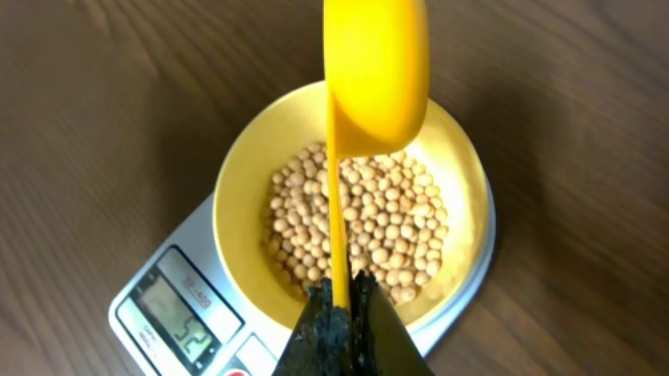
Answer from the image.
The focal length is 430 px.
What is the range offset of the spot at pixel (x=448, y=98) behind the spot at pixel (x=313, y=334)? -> 20.8cm
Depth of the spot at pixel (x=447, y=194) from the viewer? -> 21.3cm
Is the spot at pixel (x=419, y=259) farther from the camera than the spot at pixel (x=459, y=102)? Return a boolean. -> false
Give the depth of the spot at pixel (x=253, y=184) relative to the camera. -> 21.8cm
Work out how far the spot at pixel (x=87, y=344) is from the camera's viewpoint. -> 27.1cm
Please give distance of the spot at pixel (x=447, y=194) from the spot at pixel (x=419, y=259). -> 3.5cm
